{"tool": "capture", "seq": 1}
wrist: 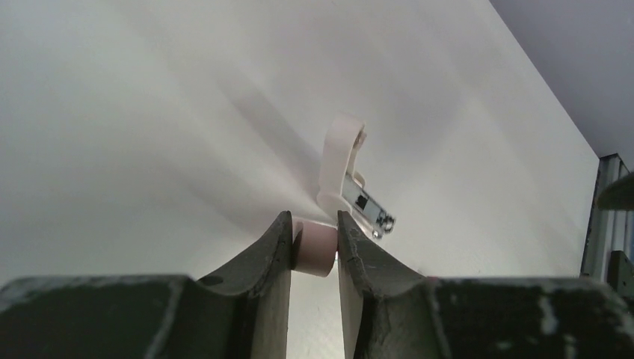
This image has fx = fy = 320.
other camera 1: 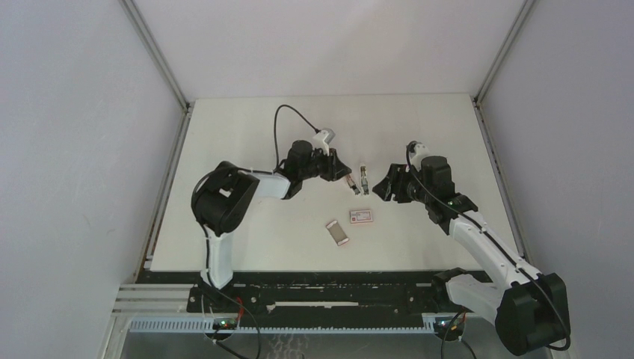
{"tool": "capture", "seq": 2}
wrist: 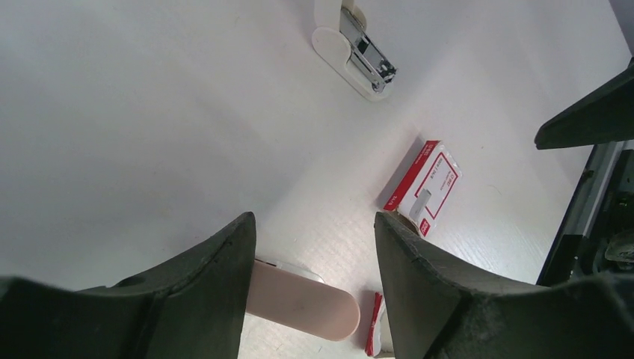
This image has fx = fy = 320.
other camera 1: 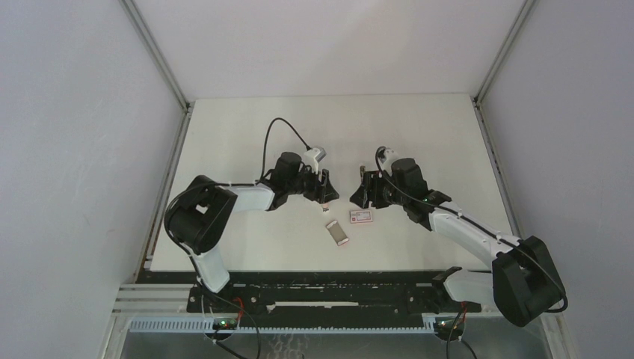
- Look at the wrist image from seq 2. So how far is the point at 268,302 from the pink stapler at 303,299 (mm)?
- ~15 millimeters
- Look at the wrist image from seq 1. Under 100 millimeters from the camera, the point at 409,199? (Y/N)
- N
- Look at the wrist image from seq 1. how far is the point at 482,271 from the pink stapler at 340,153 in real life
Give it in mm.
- I get 202 millimeters.
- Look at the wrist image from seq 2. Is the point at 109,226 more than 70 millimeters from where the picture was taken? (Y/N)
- Y
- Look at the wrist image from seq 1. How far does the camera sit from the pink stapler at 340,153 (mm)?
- Looks like 175 millimeters.
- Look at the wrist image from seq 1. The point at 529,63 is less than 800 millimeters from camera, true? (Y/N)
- Y
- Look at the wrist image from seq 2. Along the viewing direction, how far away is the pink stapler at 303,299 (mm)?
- Roughly 140 millimeters.
